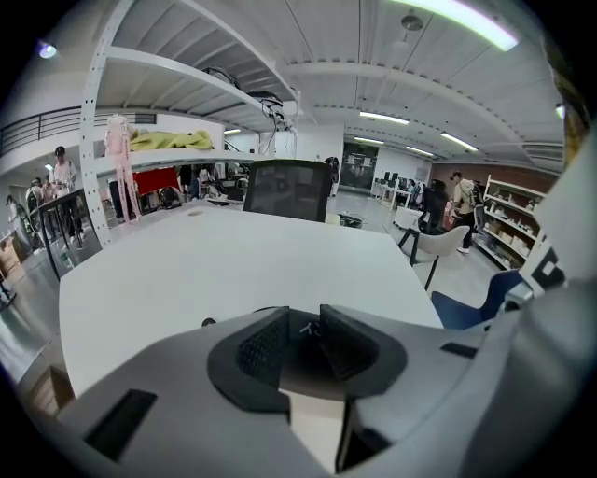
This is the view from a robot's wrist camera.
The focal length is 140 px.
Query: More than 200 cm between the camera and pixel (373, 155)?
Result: yes
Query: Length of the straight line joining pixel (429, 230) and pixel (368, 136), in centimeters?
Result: Straight line: 433.9 cm.
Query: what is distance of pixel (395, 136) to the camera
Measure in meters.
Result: I'd estimate 3.898 m.
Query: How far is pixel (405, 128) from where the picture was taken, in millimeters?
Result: 3125 mm.
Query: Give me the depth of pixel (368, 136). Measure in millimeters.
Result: Close to 4153 mm.
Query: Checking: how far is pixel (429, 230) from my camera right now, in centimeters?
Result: 171.0 cm from the camera.
